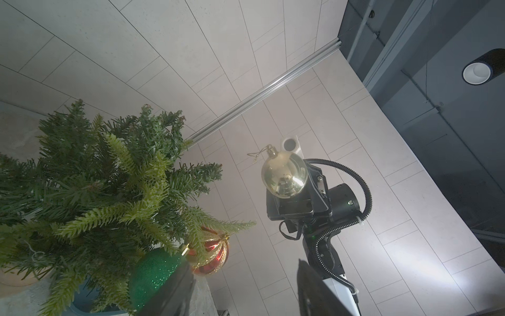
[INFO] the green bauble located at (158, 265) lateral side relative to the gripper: Left.
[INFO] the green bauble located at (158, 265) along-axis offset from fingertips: 4 centimeters.
